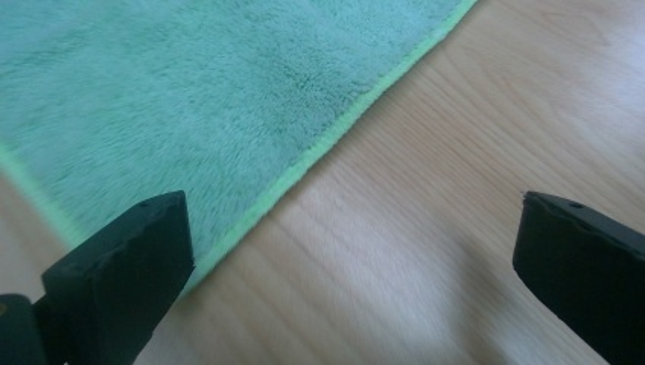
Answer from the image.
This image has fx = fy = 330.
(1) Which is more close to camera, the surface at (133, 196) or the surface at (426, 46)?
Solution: the surface at (133, 196)
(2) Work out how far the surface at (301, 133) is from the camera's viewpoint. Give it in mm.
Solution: roughly 120 mm
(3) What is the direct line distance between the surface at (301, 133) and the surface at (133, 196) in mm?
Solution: roughly 60 mm
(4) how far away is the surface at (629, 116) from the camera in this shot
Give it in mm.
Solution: roughly 132 mm
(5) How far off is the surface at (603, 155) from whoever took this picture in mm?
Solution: roughly 124 mm
